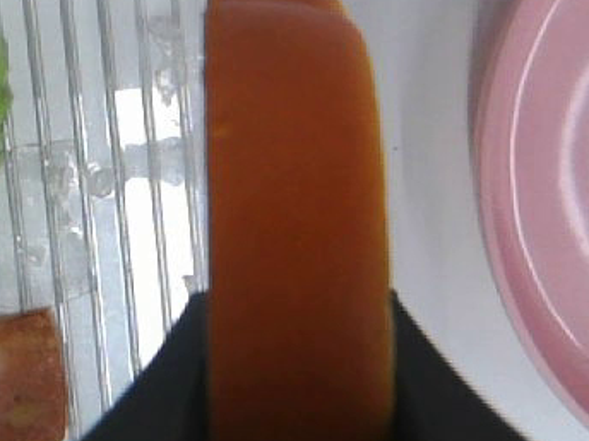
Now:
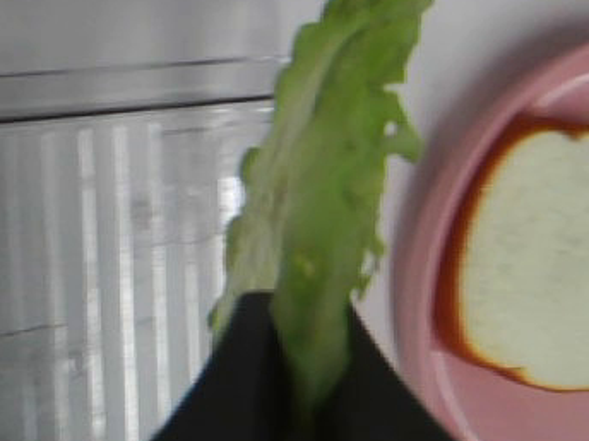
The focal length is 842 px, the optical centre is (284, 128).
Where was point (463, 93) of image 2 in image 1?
out of view
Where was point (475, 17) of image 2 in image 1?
out of view
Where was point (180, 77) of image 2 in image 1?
out of view
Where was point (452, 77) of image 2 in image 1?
out of view
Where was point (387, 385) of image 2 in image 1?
on the gripper
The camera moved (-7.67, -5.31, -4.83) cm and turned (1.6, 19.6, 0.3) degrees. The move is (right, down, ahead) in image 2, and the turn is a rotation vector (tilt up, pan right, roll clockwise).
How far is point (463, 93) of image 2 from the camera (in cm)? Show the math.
In image 1: out of view, so can't triangulate
Depth ≈ 32.6 cm
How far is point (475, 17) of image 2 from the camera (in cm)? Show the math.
In image 1: out of view, so can't triangulate
Depth ≈ 32.5 cm
